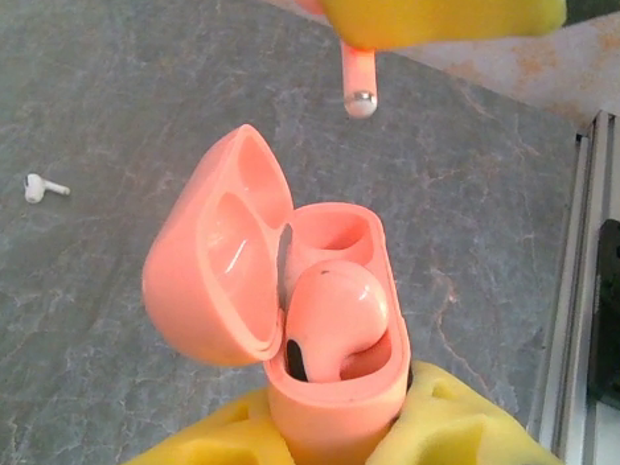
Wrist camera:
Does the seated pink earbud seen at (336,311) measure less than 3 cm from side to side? Yes
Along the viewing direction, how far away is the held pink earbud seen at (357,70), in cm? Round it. 9 cm or so.
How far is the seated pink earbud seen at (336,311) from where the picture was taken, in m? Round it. Around 0.07 m.
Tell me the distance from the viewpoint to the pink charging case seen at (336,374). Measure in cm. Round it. 7 cm or so.
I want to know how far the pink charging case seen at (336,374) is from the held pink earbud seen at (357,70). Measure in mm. 50 mm or so.
